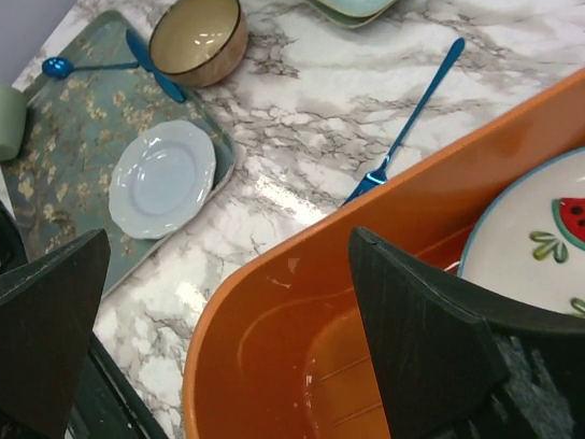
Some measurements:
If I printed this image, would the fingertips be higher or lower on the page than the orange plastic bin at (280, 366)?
Higher.

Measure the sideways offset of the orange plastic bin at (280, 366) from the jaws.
Right by 3.3 centimetres.

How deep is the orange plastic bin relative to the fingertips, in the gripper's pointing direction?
1.4 centimetres.

